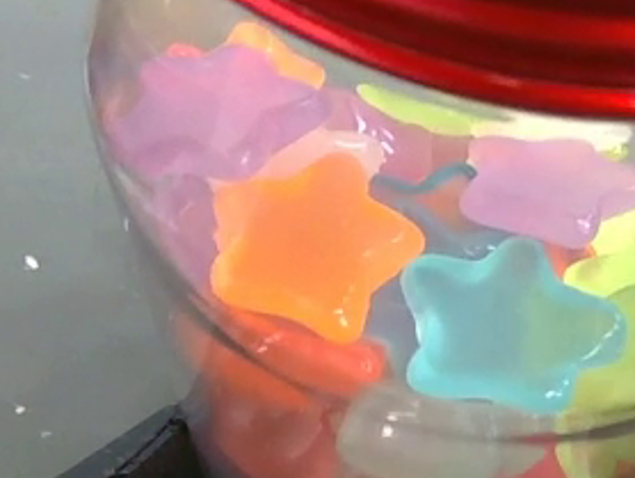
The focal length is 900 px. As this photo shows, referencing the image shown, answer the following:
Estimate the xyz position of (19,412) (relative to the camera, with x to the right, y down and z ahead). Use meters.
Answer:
(-0.051, 0.030, 0.156)

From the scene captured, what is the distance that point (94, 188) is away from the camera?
0.606 ft

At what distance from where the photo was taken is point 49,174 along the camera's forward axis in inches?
7.32

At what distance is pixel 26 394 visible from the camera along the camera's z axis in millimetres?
158

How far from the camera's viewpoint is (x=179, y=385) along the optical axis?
0.527 ft

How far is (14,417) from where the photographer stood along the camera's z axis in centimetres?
15.6

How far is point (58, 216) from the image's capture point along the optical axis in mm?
180

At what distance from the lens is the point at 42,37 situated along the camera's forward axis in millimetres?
208

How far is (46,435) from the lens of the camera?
0.505 ft

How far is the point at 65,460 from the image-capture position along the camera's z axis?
0.497ft
